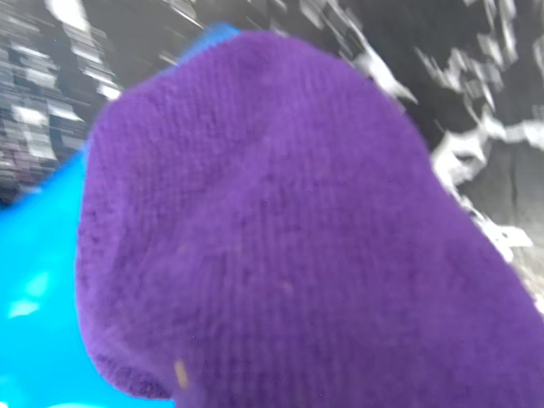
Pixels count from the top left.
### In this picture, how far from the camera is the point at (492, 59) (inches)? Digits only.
4.4

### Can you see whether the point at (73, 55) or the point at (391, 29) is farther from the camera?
point at (73, 55)

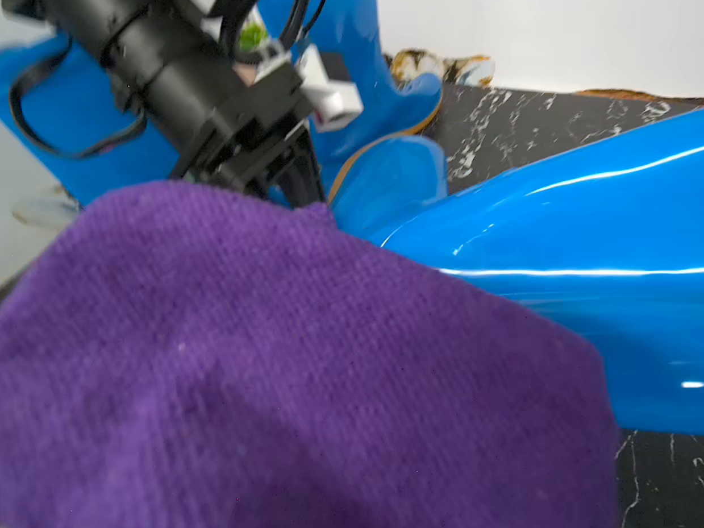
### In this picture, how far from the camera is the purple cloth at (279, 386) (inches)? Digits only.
2.0

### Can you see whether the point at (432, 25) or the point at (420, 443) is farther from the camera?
point at (432, 25)

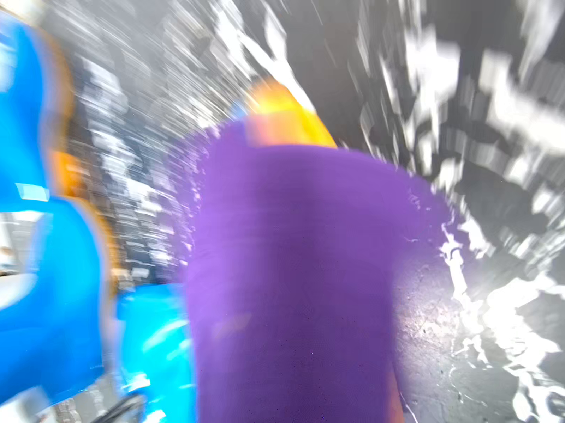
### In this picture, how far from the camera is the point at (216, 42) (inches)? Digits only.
9.2

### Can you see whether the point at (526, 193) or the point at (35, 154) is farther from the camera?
point at (35, 154)

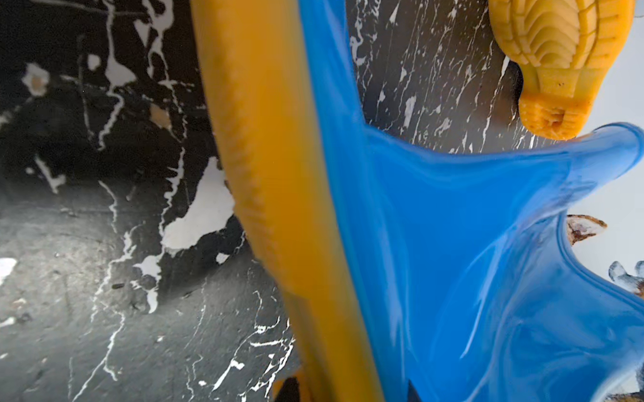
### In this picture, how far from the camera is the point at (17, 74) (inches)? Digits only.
3.9

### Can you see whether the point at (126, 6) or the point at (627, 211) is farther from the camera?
point at (627, 211)

